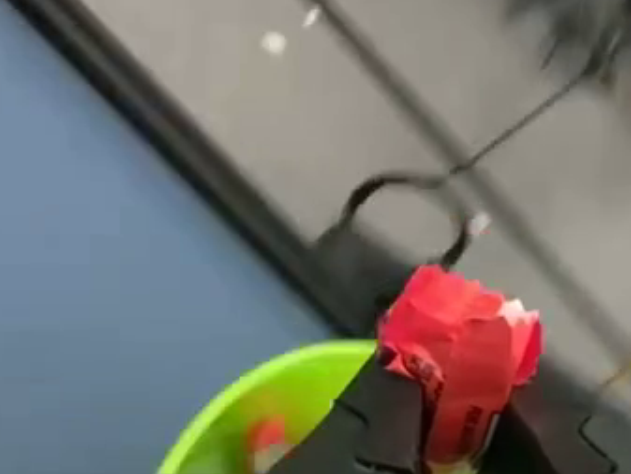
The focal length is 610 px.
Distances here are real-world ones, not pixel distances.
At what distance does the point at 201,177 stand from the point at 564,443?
276mm

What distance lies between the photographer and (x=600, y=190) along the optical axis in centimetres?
202.3

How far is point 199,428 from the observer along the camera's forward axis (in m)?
0.17

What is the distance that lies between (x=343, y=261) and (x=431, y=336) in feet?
0.83

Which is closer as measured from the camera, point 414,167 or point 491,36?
point 414,167

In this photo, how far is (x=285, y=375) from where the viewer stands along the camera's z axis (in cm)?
20.9

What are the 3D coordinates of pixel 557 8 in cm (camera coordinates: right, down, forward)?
(95.8, -90.7, 230.3)

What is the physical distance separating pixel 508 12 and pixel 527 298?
43.33 inches

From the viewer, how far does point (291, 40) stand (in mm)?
1566

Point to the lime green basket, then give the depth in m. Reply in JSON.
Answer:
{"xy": [259, 433], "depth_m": 0.247}

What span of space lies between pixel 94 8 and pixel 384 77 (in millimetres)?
743

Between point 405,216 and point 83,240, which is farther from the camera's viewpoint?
point 405,216

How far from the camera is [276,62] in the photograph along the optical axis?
1.51 m

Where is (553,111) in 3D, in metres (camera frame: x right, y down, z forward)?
(0.839, -0.443, 2.049)

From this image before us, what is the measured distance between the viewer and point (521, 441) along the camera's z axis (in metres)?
0.07

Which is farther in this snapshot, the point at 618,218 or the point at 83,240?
the point at 618,218

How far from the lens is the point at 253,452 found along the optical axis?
9.94 inches

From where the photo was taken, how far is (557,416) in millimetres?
68
